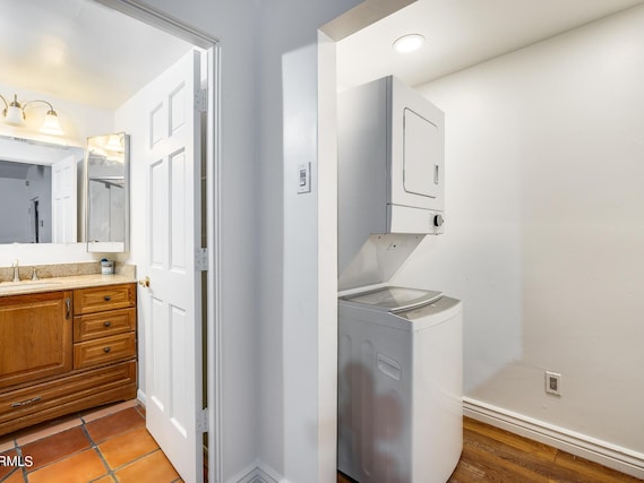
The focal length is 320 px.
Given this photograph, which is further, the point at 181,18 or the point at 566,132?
the point at 566,132

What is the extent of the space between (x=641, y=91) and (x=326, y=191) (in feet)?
5.61

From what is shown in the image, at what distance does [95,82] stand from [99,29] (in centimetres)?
73

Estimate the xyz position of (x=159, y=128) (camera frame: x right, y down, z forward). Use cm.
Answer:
(-91, -63, 176)

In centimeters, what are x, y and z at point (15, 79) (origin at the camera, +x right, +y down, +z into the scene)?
(-224, -118, 228)

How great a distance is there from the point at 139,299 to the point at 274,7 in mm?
2178

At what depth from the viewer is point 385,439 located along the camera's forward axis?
1.43 m

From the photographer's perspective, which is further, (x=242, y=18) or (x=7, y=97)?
(x=7, y=97)

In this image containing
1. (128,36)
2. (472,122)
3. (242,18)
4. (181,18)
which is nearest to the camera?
(181,18)

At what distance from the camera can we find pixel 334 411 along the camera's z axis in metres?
1.40

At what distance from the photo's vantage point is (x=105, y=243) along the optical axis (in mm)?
2626

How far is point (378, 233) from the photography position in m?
1.54

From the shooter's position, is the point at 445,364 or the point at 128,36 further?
the point at 128,36

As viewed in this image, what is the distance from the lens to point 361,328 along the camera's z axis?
5.04ft

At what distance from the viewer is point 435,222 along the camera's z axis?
183cm

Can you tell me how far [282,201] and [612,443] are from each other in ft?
7.11

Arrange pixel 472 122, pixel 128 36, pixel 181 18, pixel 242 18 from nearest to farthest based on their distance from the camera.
1. pixel 181 18
2. pixel 242 18
3. pixel 128 36
4. pixel 472 122

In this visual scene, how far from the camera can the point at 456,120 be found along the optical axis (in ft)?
7.49

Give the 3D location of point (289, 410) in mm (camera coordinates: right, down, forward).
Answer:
(-149, 756, 1427)

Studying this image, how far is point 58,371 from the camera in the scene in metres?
2.11

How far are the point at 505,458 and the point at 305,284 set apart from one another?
1.56 meters

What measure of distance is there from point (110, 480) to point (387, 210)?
196 cm

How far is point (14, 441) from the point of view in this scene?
6.29 ft
